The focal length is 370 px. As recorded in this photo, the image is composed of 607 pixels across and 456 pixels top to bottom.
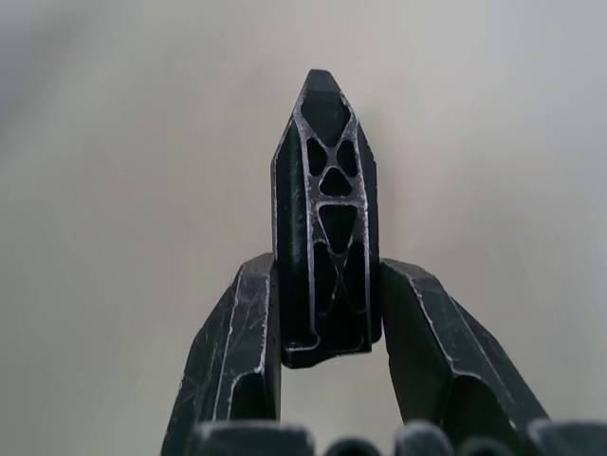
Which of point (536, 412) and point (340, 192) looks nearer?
point (536, 412)

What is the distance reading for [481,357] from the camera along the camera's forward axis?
0.061 metres

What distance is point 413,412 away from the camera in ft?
0.229

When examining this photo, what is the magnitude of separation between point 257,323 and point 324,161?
0.041 m

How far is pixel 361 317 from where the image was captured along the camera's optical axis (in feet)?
0.277

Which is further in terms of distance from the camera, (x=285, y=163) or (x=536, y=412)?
(x=285, y=163)

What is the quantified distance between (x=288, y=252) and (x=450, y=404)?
43 millimetres

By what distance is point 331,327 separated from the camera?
84mm

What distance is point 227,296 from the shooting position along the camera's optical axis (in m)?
0.072

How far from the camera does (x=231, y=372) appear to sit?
0.058m

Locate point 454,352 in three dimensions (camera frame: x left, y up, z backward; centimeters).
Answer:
(-2.4, -2.1, -6.1)

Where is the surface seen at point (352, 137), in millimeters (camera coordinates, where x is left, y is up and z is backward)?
(-10, 21, -89)

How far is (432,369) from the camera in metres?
0.064

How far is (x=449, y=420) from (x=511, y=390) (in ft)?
0.037

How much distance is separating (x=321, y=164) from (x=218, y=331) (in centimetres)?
4.3

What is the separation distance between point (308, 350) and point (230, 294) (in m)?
0.024

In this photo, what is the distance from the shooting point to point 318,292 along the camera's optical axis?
0.083m

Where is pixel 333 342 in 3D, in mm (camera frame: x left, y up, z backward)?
(-6, -26, -84)

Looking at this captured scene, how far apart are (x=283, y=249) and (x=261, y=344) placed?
2.8 cm

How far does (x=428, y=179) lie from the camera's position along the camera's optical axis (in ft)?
0.421
